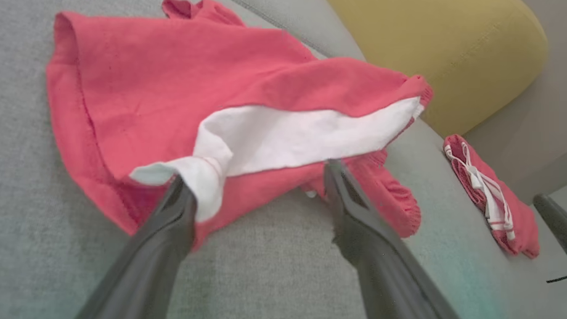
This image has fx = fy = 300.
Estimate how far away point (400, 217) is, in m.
0.192
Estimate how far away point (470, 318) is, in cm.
23.5
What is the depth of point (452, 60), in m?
0.688
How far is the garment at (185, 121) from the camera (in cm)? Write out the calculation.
True size ≈ 19.2 cm
Edges: (50, 109), (392, 141)
Size in the image = √((392 - 50)² + (141 - 109)²) = 343 px
Distance from the camera = focal length · true size / size in the image = 300 · 19.2 / 343 = 16.8 cm
